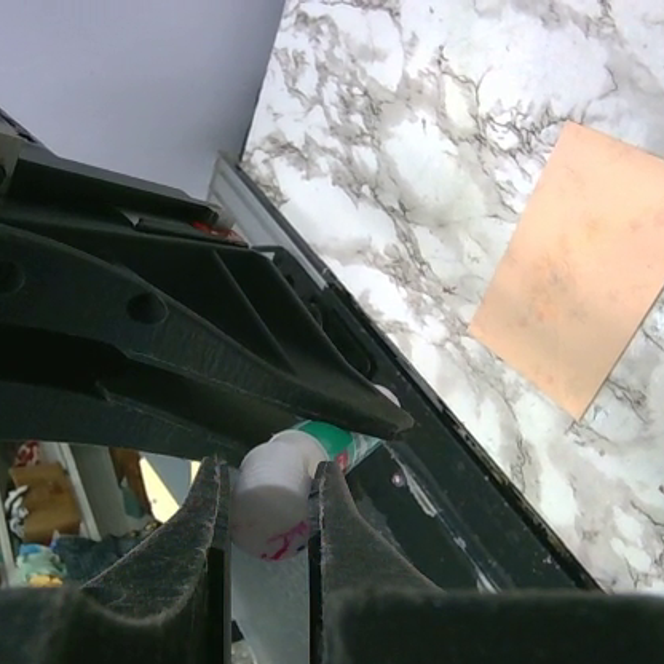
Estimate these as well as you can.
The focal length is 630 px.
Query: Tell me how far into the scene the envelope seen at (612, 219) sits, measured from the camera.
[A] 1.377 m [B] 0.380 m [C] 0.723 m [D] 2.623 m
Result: [B]
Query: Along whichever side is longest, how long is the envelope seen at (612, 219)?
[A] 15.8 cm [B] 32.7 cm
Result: [A]
